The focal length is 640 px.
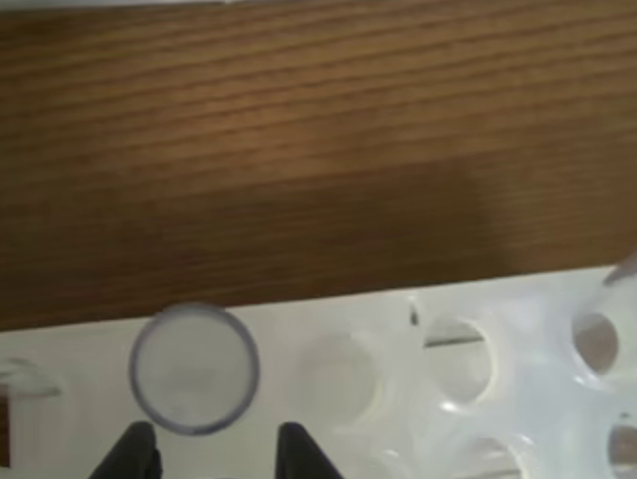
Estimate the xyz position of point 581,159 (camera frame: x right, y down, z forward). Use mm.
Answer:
(105, -33, 280)

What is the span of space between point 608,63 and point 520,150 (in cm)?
6.7

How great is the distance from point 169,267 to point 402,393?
0.113 metres

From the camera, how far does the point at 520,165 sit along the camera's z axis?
270 millimetres

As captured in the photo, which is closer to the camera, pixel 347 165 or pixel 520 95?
pixel 347 165

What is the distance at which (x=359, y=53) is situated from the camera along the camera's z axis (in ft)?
0.876

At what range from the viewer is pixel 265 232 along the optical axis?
23.0 centimetres

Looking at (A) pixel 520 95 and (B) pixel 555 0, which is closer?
(A) pixel 520 95

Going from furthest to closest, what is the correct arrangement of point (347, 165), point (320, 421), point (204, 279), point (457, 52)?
point (457, 52), point (347, 165), point (204, 279), point (320, 421)

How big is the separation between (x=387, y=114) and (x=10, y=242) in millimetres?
152

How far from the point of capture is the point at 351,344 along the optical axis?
126mm

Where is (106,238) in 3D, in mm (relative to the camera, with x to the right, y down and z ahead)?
(-74, 0, 213)

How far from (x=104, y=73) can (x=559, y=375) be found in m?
0.184

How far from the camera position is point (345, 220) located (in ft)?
0.788

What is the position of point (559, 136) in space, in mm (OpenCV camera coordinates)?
(97, -43, 281)

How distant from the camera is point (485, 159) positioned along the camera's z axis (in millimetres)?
267

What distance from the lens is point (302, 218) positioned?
23.6cm

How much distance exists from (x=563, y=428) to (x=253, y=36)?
0.607 feet

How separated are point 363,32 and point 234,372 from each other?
0.193 meters

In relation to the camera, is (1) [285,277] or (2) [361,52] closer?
(1) [285,277]

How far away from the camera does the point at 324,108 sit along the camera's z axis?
0.253 metres

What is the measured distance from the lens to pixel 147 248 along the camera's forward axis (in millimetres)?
216

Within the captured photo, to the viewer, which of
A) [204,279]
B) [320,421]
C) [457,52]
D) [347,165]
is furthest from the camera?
[457,52]
